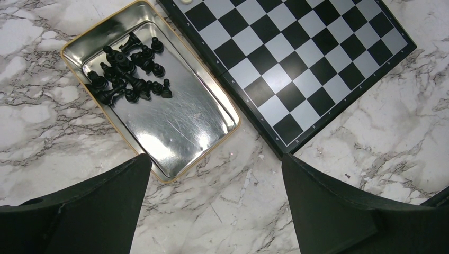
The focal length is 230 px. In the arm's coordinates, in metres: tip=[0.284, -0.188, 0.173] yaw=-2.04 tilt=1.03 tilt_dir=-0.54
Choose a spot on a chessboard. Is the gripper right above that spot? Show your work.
Chessboard: at (296, 54)
Spot straight below the gripper: (204, 161)
Offset right in the image ~ 0.125 m
Offset up in the image ~ 0.150 m
Image right, in the arm's axes = (cos(yaw), sin(yaw)) = (cos(-2.04), sin(-2.04)) = (-0.452, -0.892)
Image up, in the arm's axes = (-sin(yaw), cos(yaw)) = (0.892, -0.452)
Move = offset right * image right + offset up * image up = 0.125 * (-0.452, -0.892) + 0.150 * (0.892, -0.452) = (0.077, -0.179) m
Goal = tip + move = (0.284, -0.188) + (0.077, -0.179) = (0.361, -0.367) m
Length of the move = sqrt(0.077**2 + (-0.179)**2) = 0.195 m
Lined up (within 0.02 m)? 0.195 >= 0.02, so no
